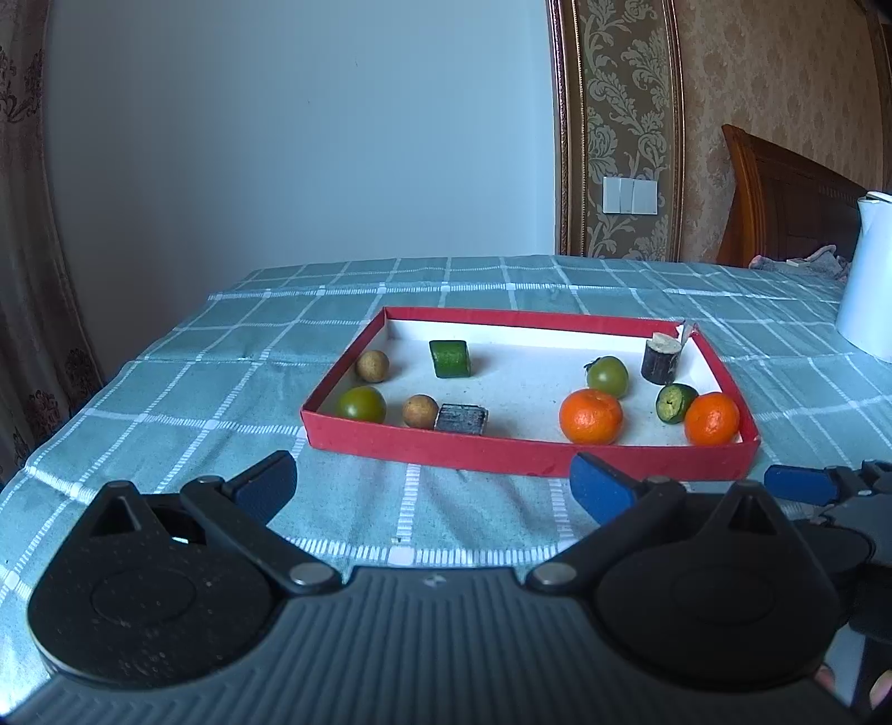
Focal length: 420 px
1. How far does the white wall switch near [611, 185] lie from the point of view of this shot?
87.0 centimetres.
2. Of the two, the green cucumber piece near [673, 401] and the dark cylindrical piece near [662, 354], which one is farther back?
The dark cylindrical piece.
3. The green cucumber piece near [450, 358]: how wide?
3.0 centimetres.
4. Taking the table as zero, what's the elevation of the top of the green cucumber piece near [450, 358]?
3.3 centimetres.
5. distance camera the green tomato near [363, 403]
28.3 centimetres.
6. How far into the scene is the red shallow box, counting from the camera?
37.3 centimetres.
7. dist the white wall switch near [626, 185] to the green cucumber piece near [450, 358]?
81.3 centimetres.
